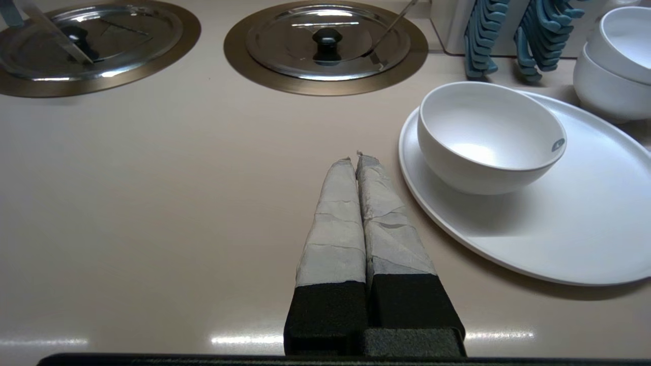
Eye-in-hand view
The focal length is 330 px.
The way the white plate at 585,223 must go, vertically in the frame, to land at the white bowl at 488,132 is up.
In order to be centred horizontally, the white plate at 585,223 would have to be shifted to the left.
